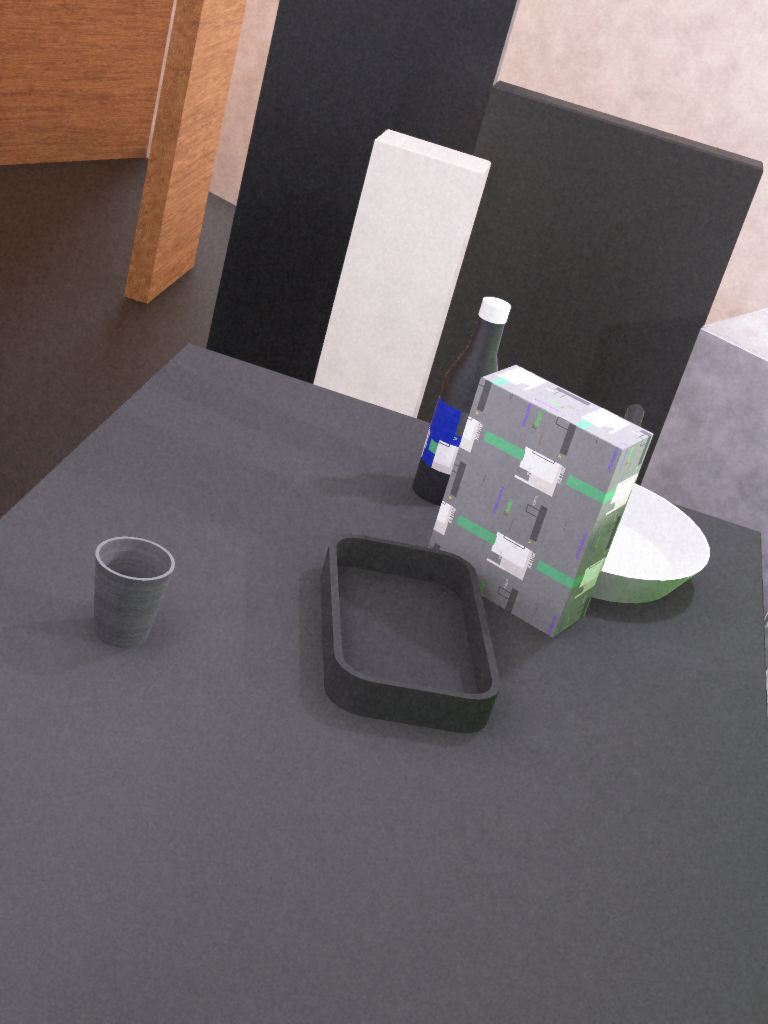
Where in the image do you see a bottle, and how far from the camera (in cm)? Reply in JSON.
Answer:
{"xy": [459, 401], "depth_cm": 152.8}

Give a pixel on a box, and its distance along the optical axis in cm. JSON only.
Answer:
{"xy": [538, 495], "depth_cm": 136.8}

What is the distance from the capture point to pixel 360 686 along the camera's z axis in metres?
1.200

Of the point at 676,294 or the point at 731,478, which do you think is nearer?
the point at 731,478

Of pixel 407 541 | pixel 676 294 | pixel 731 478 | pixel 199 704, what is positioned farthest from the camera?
pixel 676 294

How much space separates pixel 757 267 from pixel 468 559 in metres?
2.648

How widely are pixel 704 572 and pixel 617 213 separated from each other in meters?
1.351

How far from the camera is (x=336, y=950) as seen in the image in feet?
3.202

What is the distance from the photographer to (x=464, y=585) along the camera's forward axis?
1.407m

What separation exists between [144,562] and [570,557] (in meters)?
0.404

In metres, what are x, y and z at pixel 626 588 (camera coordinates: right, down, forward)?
(0.247, 0.078, 1.473)

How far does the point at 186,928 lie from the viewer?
0.959 m

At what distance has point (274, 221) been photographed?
318.5 centimetres

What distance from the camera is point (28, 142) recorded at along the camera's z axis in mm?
4740

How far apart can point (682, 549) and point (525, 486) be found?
0.985 feet

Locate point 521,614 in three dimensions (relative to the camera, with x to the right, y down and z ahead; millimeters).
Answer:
(135, 100, 1415)

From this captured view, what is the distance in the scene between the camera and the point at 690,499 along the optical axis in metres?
2.704

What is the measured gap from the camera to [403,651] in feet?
4.297

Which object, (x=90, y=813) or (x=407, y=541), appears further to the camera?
(x=407, y=541)
